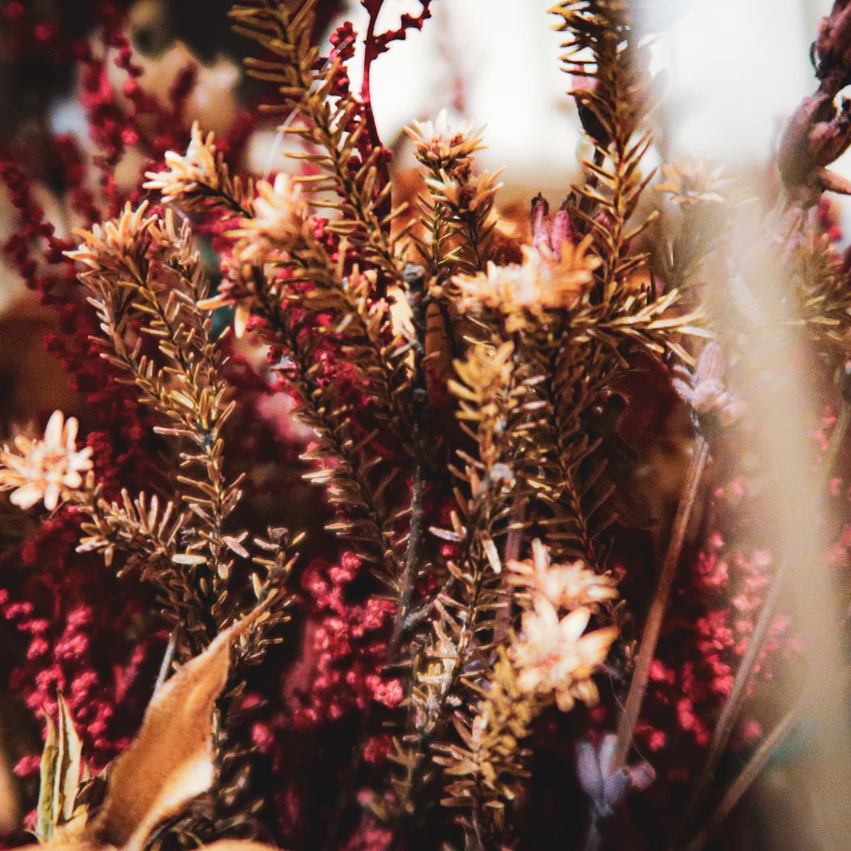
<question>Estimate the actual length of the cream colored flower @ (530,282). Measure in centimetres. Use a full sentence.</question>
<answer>Tip to tip, the cream colored flower @ (530,282) measures about 1.2 centimeters.</answer>
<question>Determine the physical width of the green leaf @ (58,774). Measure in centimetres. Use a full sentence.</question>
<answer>To grasp the green leaf @ (58,774), the gripper must open about 0.4 centimeters.</answer>
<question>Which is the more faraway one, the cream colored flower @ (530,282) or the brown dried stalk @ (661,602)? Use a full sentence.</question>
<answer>From the camera's viewpoint, the farther of the cream colored flower @ (530,282) and the brown dried stalk @ (661,602) is the brown dried stalk.</answer>
